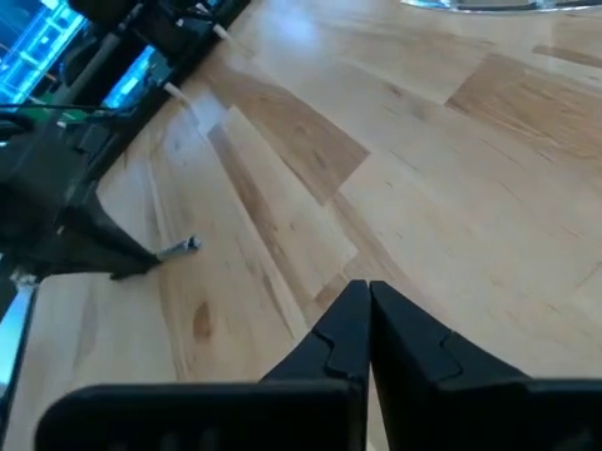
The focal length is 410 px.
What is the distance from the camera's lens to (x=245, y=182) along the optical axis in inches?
12.81

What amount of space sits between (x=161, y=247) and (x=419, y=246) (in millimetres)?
258

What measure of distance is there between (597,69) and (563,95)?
0.054ft

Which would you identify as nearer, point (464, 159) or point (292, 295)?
point (464, 159)

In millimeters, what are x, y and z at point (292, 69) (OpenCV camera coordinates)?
(-7, -142, 373)

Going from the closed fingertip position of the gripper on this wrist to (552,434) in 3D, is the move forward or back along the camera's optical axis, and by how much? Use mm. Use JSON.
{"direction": "back", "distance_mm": 74}

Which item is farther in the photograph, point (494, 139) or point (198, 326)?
point (198, 326)

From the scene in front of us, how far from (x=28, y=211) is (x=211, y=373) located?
0.571ft

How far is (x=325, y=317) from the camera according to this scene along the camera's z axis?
0.08 metres

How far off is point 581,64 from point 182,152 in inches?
15.08

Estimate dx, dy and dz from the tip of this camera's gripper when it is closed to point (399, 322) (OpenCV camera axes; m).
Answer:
(0.000, 0.000, -0.030)

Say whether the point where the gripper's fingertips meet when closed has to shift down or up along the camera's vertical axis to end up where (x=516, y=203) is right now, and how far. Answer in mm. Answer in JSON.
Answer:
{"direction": "up", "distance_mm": 28}

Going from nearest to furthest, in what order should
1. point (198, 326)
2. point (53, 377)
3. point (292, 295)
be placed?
1. point (292, 295)
2. point (198, 326)
3. point (53, 377)

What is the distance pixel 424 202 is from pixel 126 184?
0.44 m

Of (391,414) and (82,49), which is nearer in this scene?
(391,414)

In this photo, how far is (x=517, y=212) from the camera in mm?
158

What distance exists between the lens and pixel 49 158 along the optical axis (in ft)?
0.92

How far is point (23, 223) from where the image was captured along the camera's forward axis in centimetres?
29.7

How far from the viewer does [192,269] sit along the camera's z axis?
312mm

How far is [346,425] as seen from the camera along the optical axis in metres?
0.04

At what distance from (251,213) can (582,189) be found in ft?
0.68

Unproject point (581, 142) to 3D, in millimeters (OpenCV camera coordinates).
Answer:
(112, -33, 153)

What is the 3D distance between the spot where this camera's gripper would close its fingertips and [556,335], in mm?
70

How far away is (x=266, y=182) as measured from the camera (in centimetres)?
30.4

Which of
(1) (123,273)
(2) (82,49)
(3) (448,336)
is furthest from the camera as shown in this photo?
(2) (82,49)

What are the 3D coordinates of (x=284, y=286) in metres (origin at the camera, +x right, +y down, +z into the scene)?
(-0.009, 0.035, 0.233)

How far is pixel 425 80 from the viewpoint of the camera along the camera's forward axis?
238 mm
